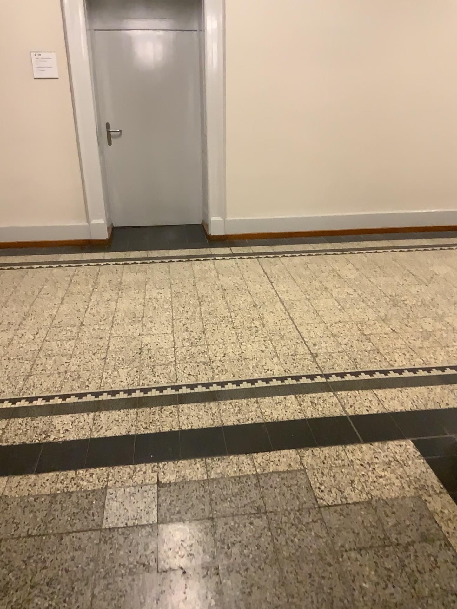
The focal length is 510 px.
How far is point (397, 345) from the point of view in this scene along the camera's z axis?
3.08m

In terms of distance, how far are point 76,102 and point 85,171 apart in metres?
0.61

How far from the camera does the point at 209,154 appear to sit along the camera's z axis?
486cm

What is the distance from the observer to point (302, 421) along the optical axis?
2.39 m

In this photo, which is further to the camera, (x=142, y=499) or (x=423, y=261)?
(x=423, y=261)

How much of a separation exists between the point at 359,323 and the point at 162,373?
4.51ft

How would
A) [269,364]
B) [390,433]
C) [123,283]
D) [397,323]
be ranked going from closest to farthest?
[390,433]
[269,364]
[397,323]
[123,283]

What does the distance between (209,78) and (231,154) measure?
0.71 meters

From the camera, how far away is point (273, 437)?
7.48 ft

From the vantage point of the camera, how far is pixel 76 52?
14.7 feet

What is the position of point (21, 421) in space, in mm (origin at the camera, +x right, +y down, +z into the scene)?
(-978, 585, 2406)

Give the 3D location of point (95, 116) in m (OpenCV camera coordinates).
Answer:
(-1.25, -1.71, 4.79)

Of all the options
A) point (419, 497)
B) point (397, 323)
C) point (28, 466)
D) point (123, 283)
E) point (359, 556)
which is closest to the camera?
point (359, 556)

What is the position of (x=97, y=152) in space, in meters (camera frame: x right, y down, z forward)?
(-1.23, -1.38, 4.80)

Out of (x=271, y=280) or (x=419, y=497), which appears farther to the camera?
(x=271, y=280)

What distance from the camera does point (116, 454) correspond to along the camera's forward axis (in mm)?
2189

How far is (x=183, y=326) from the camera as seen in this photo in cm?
334

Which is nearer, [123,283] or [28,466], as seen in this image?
[28,466]

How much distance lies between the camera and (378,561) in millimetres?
1690

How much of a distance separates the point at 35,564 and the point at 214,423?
95cm

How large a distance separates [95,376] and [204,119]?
301cm

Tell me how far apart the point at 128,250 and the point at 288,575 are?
12.1 ft

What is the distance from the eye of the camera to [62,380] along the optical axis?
273cm
